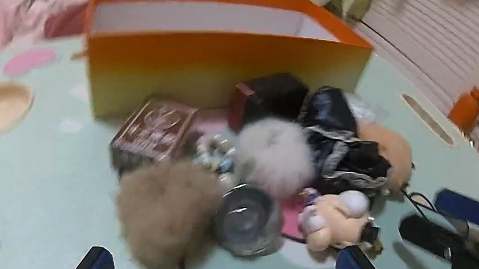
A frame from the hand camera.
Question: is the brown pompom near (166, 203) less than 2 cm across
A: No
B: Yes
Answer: A

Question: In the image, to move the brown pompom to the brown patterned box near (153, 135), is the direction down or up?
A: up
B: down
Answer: A

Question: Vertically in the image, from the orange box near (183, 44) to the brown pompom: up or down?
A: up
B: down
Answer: B

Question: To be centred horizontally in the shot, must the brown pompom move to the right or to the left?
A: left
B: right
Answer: B

